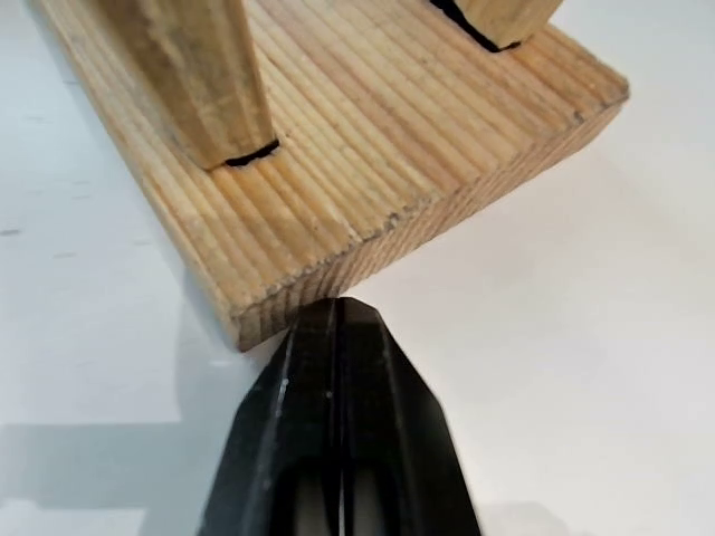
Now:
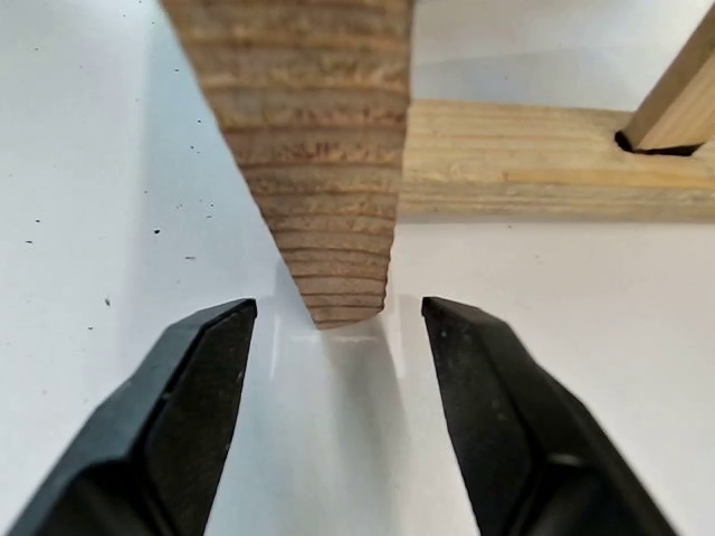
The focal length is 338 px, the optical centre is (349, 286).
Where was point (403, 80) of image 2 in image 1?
moved
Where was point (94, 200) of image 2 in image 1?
out of view
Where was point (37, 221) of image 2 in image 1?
out of view
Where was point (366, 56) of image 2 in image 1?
moved
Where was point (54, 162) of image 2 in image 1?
out of view
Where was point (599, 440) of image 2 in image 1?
on the gripper
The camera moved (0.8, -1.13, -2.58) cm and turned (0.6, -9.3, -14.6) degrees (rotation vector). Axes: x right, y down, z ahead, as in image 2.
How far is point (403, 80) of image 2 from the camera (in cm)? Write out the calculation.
Same point in image 1: it moved, so can't triangulate
Estimated depth ≈ 5.0 cm
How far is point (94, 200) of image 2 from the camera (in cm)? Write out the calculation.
Same point in image 1: out of view, so can't triangulate
Estimated depth ≈ 14.2 cm
